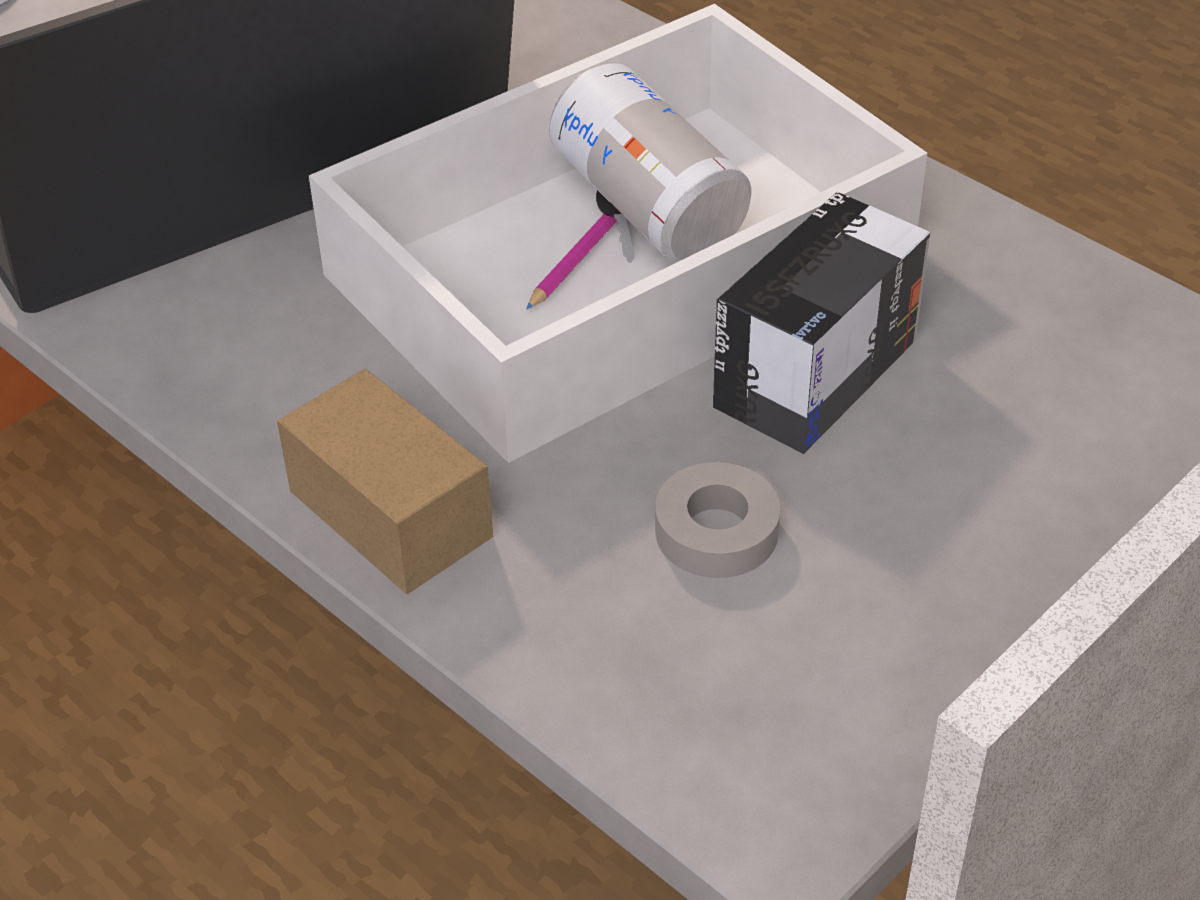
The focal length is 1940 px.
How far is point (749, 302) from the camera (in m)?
1.031
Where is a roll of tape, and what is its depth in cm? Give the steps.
Location: (717, 544)
Edge pixels: (655, 520), (779, 520)
Span in pixels = 779 - 655 = 124 px
Real span: about 6.4 cm
Distance from the camera = focal length * real span / span in pixels = 1940 * 6.4 / 124 = 100.1 cm
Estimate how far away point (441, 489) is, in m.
0.974
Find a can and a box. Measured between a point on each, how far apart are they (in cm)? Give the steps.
Can: pixel (649, 161), depth: about 111.7 cm
Box: pixel (387, 479), depth: about 98.0 cm
Gap across the image: about 22.6 cm
Depth gap = 111.7 - 98.0 = 13.7 cm
Straight-line distance = sqrt(gap across the image^2 + depth gap^2) = sqrt(22.6^2 + 13.7^2) = 26.4 cm
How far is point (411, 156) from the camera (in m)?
1.153
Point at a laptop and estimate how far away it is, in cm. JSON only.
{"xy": [210, 120], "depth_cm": 111.3}
